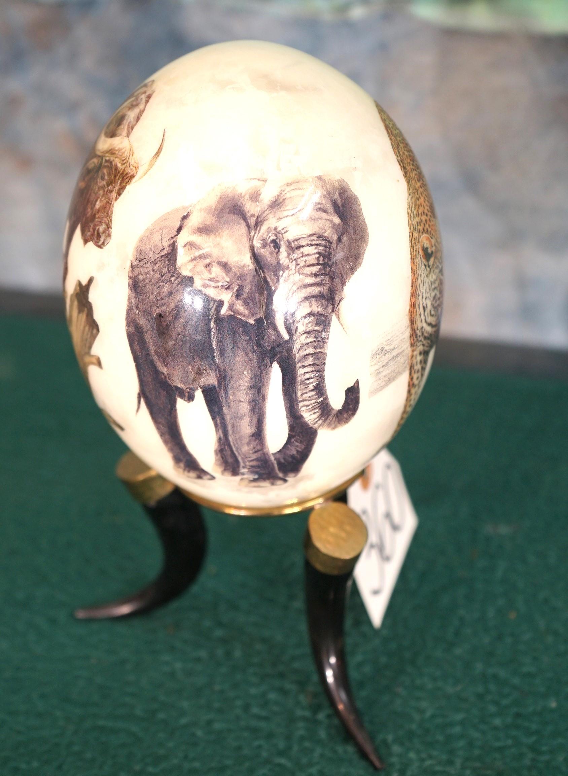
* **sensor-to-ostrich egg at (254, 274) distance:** 32.0cm
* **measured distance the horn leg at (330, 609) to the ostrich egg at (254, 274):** 13.1cm
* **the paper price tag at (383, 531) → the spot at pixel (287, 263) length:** 14.2cm
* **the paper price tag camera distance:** 42.5cm
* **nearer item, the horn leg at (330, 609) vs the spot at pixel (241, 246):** The spot at pixel (241, 246)
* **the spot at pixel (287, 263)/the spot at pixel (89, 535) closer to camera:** The spot at pixel (287, 263)
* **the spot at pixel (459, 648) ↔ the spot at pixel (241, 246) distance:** 19.7cm
